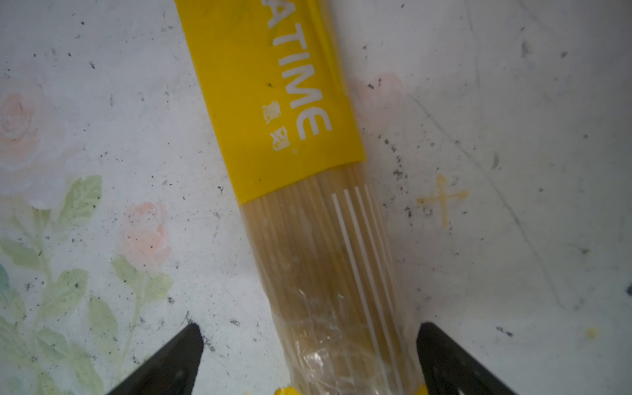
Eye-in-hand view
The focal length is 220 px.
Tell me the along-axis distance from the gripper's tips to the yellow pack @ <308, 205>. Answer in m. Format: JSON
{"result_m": 0.030}

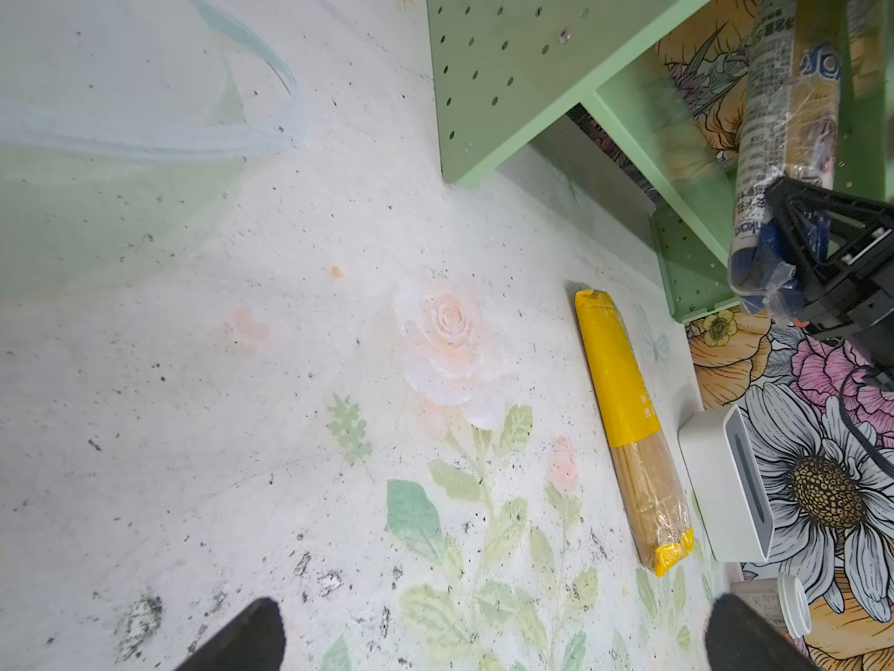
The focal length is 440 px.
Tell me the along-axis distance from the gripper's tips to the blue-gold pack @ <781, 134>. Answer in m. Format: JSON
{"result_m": 0.270}

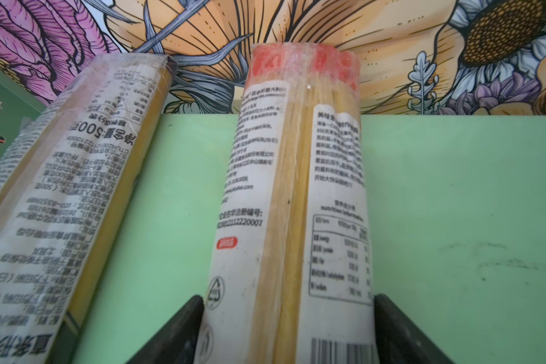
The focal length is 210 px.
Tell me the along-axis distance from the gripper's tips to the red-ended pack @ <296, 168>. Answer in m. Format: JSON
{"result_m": 0.032}

